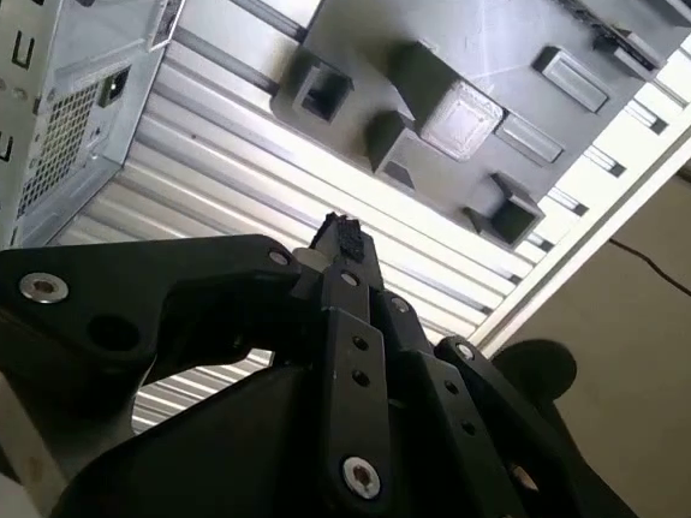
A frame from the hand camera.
[request] Quick one: how much further out is the surface at (x=667, y=500) than the surface at (x=436, y=313) (centimeters)?
[reply] 170.0
[request] From where this photo was taken, how far away is the surface at (x=313, y=65) (centimeters)?
[reply] 28.3
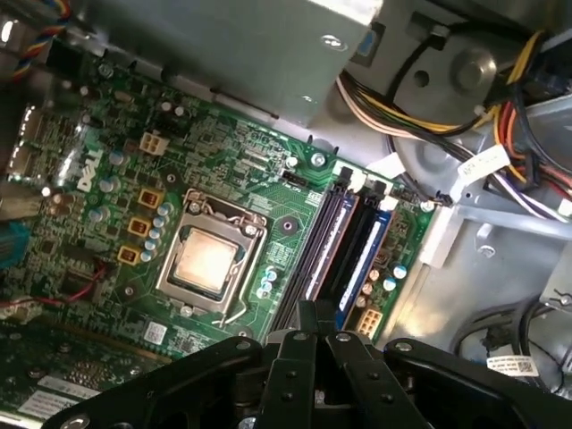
[request] Quick one: how much further out is the surface at (x=74, y=265) than the surface at (x=441, y=364) (centimeters)?
[reply] 11.5
[request] From where this photo was taken, how far away is the surface at (x=240, y=174) (centimeters)?
[reply] 21.0
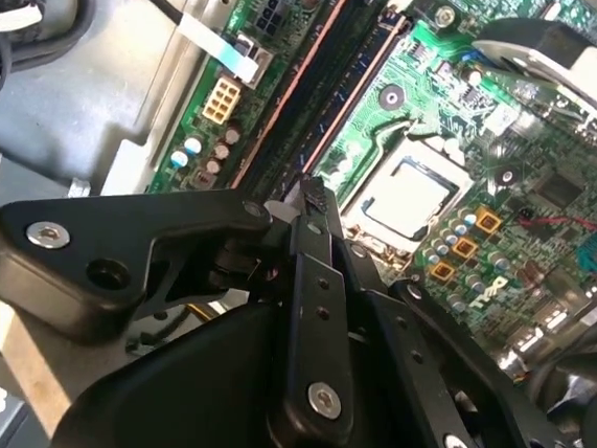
[request] Quick one: how much further out is the surface at (x=439, y=152) than the surface at (x=12, y=266) (centimeters)?
[reply] 14.0
[request] From where this photo was taken, how far away is the surface at (x=3, y=184) (centimeters)?
[reply] 20.1
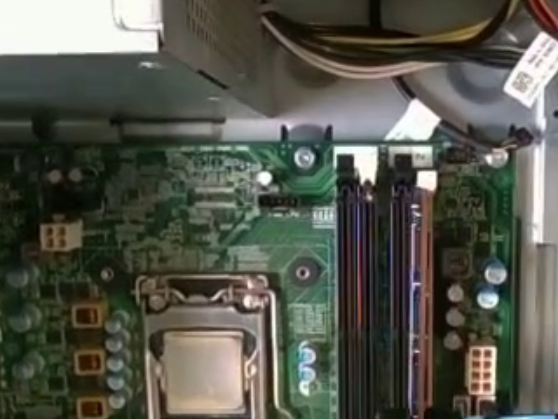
[request] From where this photo was taken, how far away is the surface at (x=529, y=206) (centimeters)?
[reply] 26.2
